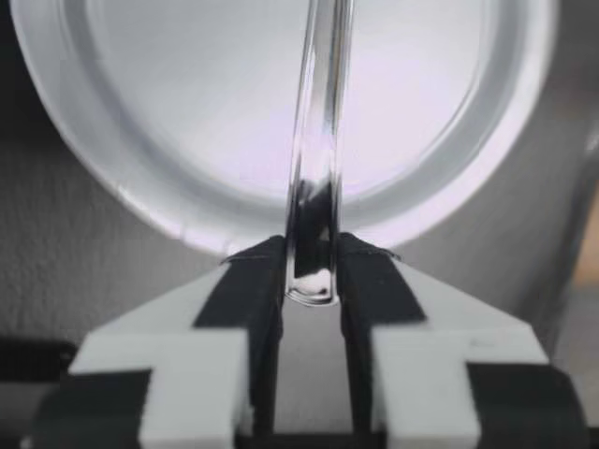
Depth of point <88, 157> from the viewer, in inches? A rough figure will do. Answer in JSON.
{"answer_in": 11}
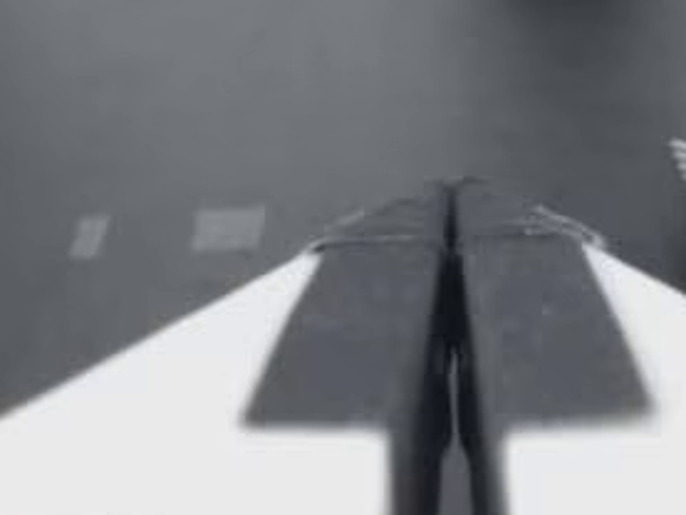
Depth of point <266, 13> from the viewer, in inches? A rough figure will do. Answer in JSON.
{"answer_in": 23}
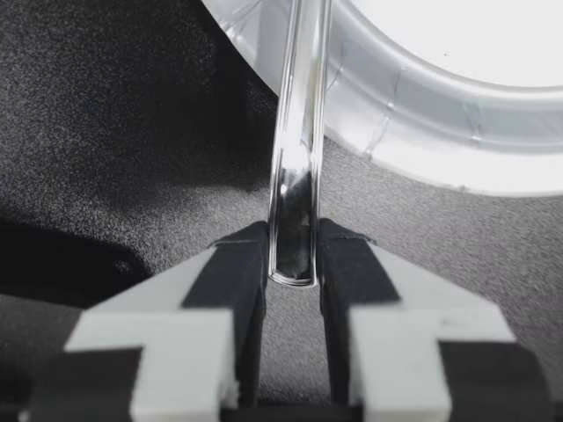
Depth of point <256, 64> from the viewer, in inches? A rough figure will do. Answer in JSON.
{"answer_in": 6}
